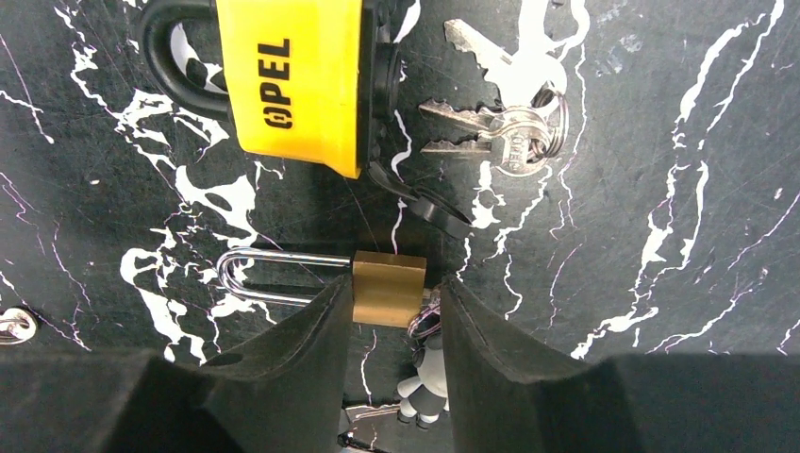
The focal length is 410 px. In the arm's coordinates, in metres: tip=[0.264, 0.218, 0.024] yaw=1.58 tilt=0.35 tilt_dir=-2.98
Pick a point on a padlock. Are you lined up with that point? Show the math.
Padlock: at (390, 292)
Going straight down, the gripper lands at: (395, 283)
Error right in the image ≈ -0.002 m
Error up in the image ≈ -0.003 m
Image right, in the arm's axes = (cos(yaw), sin(yaw)) = (cos(1.58), sin(1.58)) = (-0.009, 1.000)
Image up, in the arm's axes = (-sin(yaw), cos(yaw)) = (-1.000, -0.009)
Move = error right * image right + error up * image up = -0.002 * (-0.009, 1.000) + (-0.003) * (-1.000, -0.009) = (0.003, -0.002) m
New position = tip + move = (0.264, 0.218) + (0.003, -0.002) = (0.267, 0.216) m
Distance to move = sqrt(0.003^2 + (-0.002)^2) = 0.004 m
Lined up (within 0.02 m)? 0.004 < 0.02, so yes
